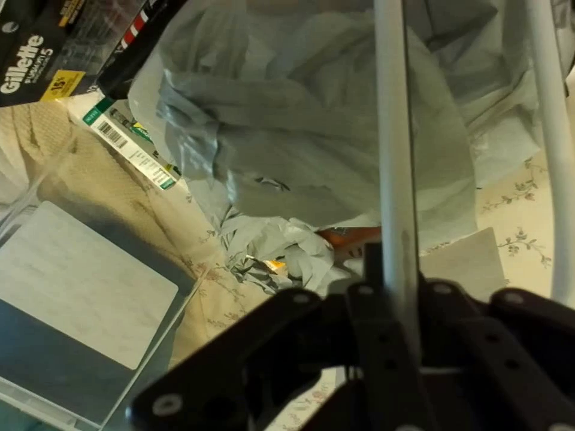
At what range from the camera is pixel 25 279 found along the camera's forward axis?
38.6 cm

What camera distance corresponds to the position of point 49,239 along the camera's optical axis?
1.349 ft

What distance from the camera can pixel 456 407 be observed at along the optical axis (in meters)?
0.084

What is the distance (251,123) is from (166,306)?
0.345m

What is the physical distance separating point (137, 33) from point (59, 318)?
255 mm

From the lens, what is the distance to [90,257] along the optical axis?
42.9cm

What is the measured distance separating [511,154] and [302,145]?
0.590 feet

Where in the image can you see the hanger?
(393, 137)

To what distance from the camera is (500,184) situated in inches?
16.09

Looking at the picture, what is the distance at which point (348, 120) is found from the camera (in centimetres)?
16.9

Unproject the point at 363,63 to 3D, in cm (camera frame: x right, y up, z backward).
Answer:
(2.9, 5.9, -17.0)

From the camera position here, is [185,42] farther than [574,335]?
Yes

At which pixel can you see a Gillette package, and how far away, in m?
(32, 60), 0.355 m

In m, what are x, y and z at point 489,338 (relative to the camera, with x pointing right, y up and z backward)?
(0.045, -0.027, -0.095)

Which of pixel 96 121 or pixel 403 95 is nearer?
pixel 403 95

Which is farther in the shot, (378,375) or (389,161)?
(389,161)

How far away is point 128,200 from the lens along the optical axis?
1.673 ft

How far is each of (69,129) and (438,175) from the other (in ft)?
1.349

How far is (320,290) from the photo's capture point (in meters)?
0.361
